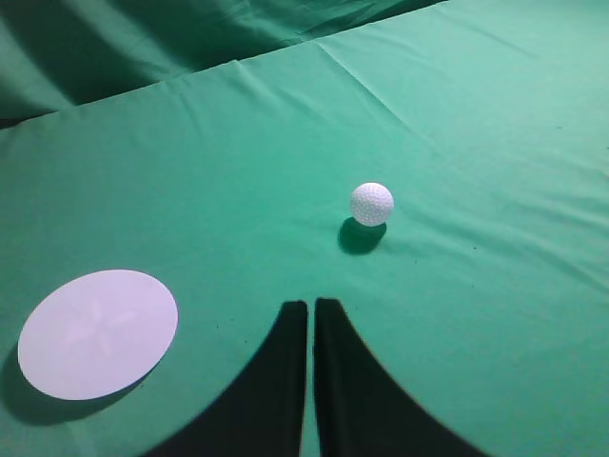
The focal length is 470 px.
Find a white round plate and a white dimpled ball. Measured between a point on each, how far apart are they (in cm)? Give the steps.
White round plate: at (102, 330), depth: about 38.1 cm
White dimpled ball: at (371, 199), depth: about 41.7 cm
Offset across the image: about 24.8 cm
Depth offset = 41.7 - 38.1 = 3.6 cm
Straight-line distance = sqrt(offset across the image^2 + depth offset^2) = sqrt(24.8^2 + 3.6^2) = 25.1 cm
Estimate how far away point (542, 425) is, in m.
0.300
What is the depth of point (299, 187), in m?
0.495
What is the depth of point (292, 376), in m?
0.082
